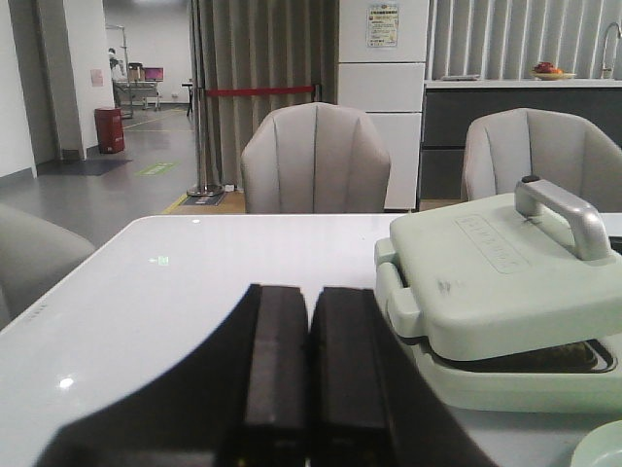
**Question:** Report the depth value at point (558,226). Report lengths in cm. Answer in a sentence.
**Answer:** The camera is 44.2 centimetres from point (558,226).

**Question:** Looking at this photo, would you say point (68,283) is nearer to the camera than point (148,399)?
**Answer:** no

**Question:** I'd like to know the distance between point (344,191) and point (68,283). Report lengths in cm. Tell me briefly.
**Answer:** Approximately 108.4 centimetres.

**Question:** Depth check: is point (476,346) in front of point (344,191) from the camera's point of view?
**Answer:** yes

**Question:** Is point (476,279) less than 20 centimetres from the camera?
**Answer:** no

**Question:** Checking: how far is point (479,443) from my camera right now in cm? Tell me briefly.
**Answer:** Maybe 37.1 centimetres.

